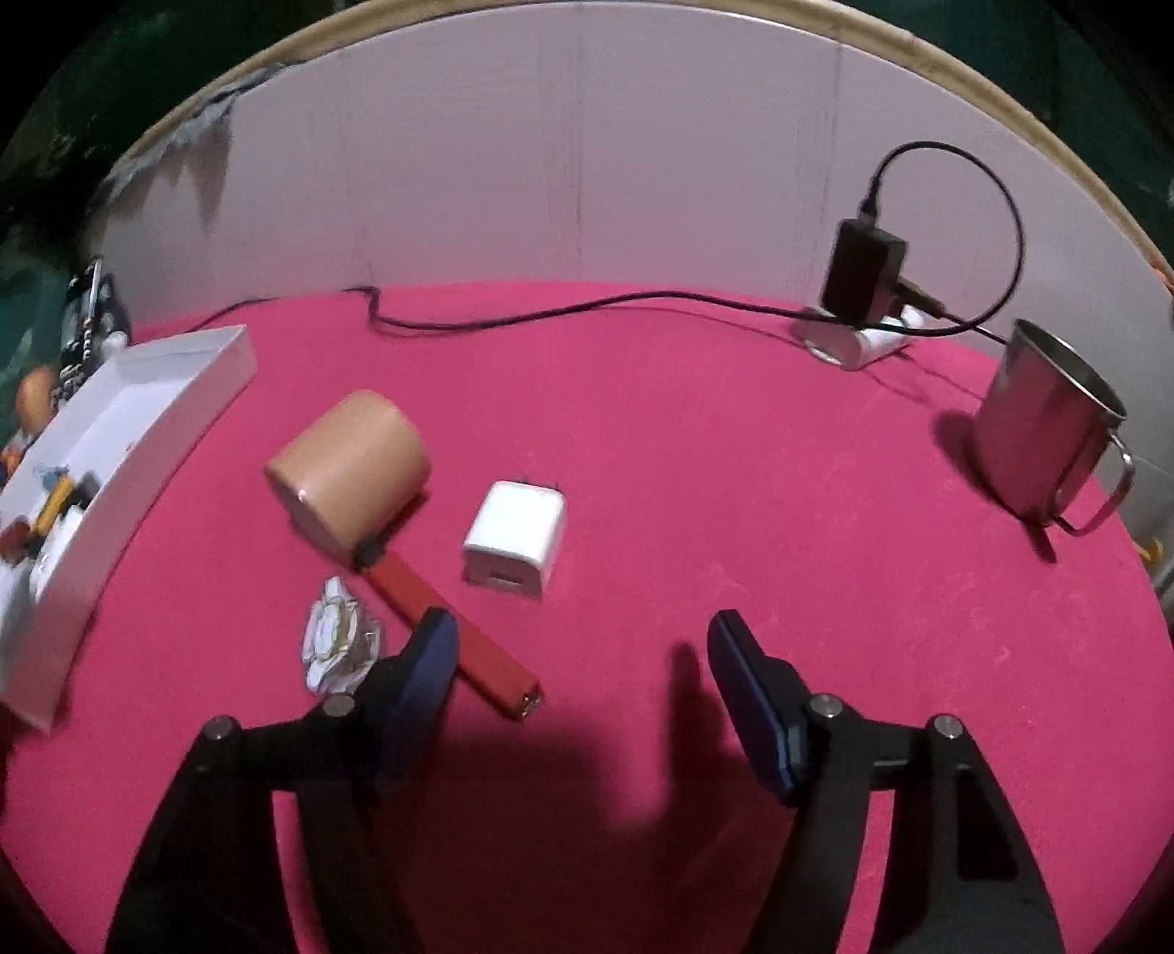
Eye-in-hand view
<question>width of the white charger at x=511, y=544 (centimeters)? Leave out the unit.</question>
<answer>2.8</answer>
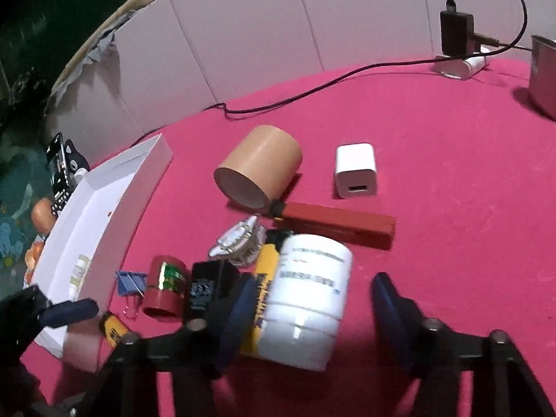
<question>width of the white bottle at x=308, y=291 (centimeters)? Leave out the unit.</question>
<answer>3.3</answer>
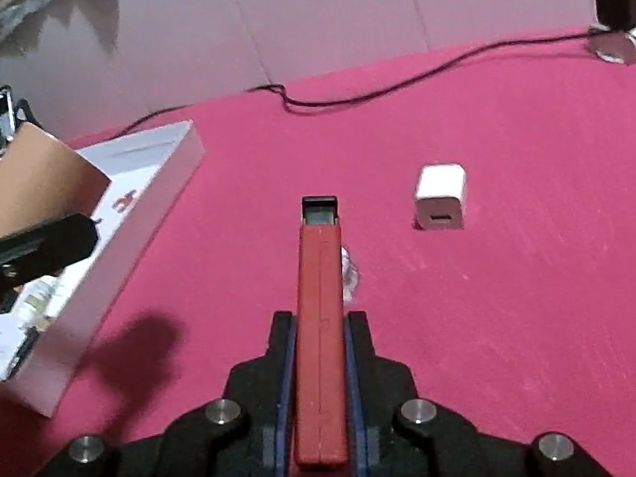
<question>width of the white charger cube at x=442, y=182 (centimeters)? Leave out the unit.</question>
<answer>2.8</answer>
